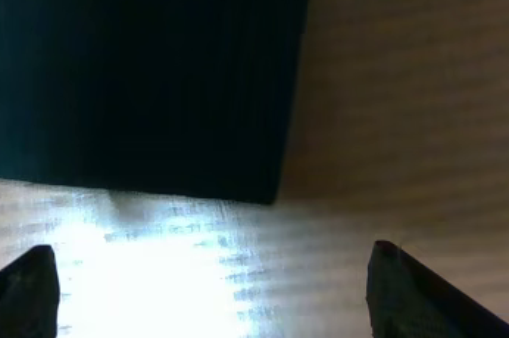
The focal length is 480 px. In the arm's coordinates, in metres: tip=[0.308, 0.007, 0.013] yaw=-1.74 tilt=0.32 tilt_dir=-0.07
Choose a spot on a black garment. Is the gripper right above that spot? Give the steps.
Black garment: at (25, 2)
Where the gripper would land: (212, 233)
Offset right in the image ≈ -0.045 m
Offset up in the image ≈ 0.058 m
Image right, in the arm's axes = (cos(yaw), sin(yaw)) = (cos(-1.74), sin(-1.74)) = (-0.168, -0.986)
Image up, in the arm's axes = (-sin(yaw), cos(yaw)) = (0.986, -0.168)
Move = offset right × image right + offset up × image up = -0.045 × (-0.168, -0.986) + 0.058 × (0.986, -0.168) = (0.065, 0.035) m
Target = tip + move = (0.308, 0.007) + (0.065, 0.035) = (0.373, 0.042) m
Distance to move = √(0.065² + 0.035²) = 0.074 m
Lined up (within 0.02 m)? 0.074 ≥ 0.02, so no
